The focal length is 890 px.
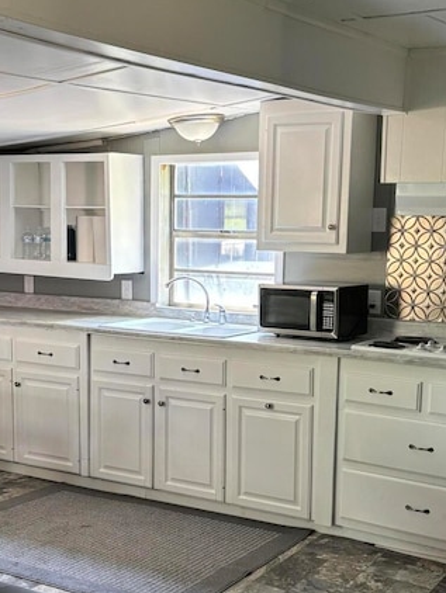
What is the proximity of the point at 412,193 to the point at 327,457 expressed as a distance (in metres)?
1.31

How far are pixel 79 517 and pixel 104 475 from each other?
43 cm

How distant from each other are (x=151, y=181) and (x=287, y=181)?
1156mm

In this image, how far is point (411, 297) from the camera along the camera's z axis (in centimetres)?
450

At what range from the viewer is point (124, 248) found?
524 centimetres

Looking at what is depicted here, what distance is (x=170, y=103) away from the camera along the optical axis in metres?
4.21

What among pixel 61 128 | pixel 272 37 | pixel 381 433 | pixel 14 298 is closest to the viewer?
pixel 272 37

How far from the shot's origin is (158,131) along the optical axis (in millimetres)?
5298

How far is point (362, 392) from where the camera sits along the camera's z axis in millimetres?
4078

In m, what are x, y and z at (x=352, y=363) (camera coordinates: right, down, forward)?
(0.60, 0.31, 4.10)

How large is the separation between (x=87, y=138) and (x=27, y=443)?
186 cm

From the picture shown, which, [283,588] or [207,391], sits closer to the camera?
[283,588]

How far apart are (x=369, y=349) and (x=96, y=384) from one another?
161 cm

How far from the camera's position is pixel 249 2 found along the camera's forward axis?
9.67ft

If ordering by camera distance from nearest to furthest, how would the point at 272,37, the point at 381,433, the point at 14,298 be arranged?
the point at 272,37 → the point at 381,433 → the point at 14,298

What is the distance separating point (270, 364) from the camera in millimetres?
4300

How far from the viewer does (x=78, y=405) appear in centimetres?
494

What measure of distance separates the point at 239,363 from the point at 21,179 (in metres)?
2.03

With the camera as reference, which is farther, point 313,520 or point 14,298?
point 14,298

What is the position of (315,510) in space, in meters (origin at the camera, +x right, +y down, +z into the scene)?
(0.45, 1.03, 4.26)

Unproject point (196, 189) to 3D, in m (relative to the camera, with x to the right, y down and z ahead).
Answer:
(-0.16, -0.63, 5.31)

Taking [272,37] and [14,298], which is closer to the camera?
[272,37]

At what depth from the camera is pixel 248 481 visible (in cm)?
441
